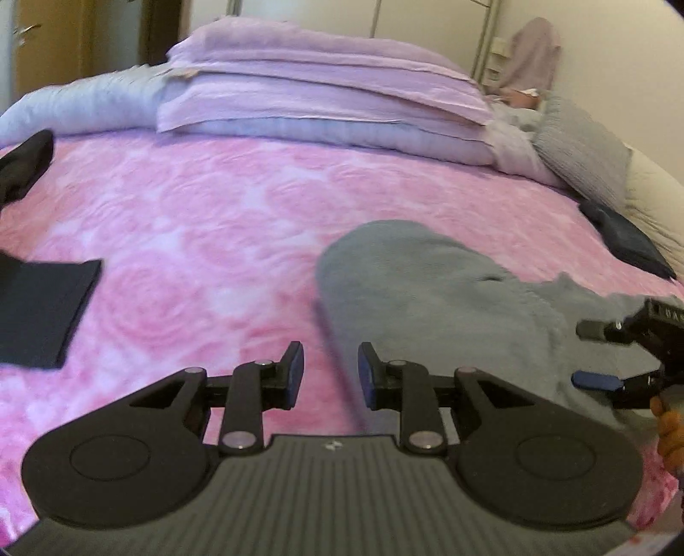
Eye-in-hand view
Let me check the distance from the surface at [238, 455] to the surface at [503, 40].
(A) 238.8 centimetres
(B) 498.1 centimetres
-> (A) 238.8 centimetres
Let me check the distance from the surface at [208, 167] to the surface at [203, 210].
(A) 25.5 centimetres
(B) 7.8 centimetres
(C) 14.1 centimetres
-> (C) 14.1 centimetres
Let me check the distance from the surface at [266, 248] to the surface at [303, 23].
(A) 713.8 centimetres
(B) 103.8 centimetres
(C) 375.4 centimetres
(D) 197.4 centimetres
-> (D) 197.4 centimetres
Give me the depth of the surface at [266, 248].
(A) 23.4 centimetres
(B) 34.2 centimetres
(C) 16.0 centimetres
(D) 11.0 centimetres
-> (B) 34.2 centimetres
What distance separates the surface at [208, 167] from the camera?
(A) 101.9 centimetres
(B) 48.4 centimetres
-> (B) 48.4 centimetres
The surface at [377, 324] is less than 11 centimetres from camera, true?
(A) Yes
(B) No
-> (B) No
